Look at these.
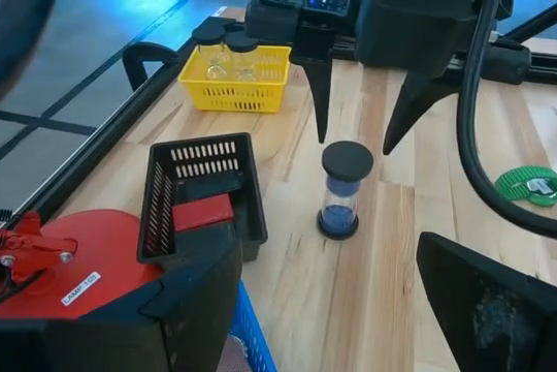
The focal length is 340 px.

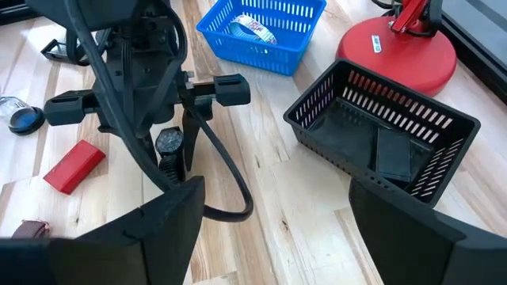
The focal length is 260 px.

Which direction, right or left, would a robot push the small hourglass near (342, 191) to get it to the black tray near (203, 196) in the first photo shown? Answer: left
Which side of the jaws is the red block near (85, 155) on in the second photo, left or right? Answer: left
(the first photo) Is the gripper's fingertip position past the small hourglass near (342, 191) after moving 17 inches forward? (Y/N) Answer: Y
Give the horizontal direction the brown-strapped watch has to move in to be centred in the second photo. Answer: right
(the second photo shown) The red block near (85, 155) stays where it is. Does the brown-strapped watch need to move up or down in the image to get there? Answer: up
